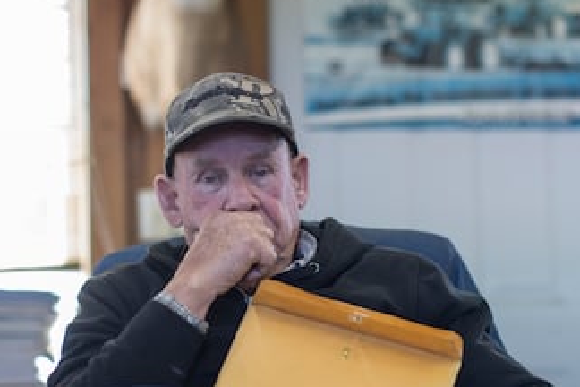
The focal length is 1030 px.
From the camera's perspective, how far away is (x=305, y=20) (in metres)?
2.84

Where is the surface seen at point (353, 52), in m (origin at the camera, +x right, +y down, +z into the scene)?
(0.17, -0.38, 2.84)

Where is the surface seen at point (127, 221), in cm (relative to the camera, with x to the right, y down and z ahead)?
(-43, 7, 271)

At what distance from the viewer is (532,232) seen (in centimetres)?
286

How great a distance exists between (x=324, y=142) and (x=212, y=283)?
152cm

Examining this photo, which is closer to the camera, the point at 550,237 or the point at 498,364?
the point at 498,364

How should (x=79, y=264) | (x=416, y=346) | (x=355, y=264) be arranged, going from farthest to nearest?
(x=79, y=264)
(x=355, y=264)
(x=416, y=346)

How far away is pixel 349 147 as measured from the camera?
2825 mm

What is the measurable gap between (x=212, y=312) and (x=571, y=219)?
1.68 m

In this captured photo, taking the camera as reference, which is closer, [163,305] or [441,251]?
[163,305]

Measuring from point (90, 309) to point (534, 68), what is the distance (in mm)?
1775

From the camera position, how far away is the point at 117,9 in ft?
9.06

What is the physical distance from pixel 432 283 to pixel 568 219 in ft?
4.91

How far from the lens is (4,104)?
2.78 m

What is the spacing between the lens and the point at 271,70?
2818mm

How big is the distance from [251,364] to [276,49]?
5.57 ft

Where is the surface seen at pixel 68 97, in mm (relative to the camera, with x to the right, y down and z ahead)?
(-598, -259, 2796)

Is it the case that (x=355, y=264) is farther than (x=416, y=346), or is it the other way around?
(x=355, y=264)

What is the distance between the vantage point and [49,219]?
9.04 feet

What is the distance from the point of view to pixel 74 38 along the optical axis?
2.81m

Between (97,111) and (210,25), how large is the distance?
0.38 m

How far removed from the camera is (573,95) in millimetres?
2894

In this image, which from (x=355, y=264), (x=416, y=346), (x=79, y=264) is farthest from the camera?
(x=79, y=264)
